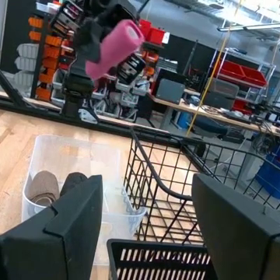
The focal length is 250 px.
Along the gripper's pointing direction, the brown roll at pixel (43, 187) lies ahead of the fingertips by 7.7 inches.
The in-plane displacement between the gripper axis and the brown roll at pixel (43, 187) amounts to 4.6 inches to the left and 4.7 inches down.
